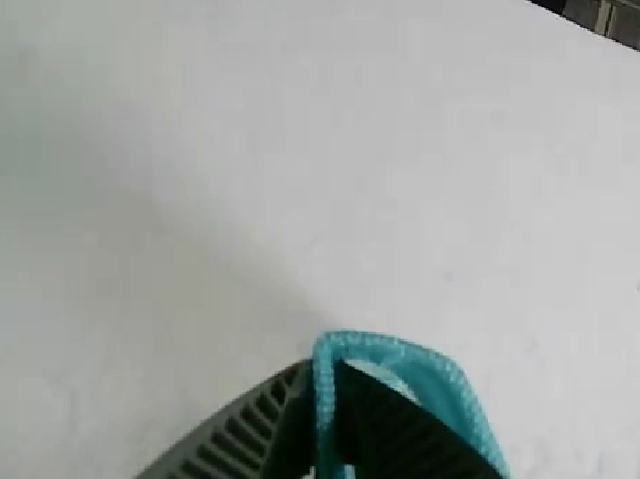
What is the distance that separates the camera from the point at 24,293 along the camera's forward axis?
1.063ft

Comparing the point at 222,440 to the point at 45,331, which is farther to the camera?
the point at 45,331

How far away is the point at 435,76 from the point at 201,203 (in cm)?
15.5

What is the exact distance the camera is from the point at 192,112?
35.4cm

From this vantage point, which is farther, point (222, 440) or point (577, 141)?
point (577, 141)

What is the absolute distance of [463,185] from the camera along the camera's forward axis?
358mm

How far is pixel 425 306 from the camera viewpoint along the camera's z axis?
33.9 centimetres

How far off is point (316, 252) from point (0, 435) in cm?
17.5

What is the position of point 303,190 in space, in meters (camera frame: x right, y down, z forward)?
(-0.009, -0.027, 0.350)

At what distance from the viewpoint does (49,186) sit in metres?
0.34

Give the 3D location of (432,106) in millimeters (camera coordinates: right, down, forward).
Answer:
(66, -78, 367)

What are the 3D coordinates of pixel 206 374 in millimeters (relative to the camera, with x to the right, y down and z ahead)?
(-57, 68, 320)

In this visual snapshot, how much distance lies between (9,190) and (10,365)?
8.9 cm

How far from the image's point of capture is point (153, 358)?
32.1 centimetres

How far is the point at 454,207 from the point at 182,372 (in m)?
0.17

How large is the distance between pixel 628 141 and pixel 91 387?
0.33 metres

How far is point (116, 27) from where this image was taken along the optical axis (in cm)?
36.2

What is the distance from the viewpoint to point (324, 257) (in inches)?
13.45

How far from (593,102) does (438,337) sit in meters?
0.17

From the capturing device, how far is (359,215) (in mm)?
349
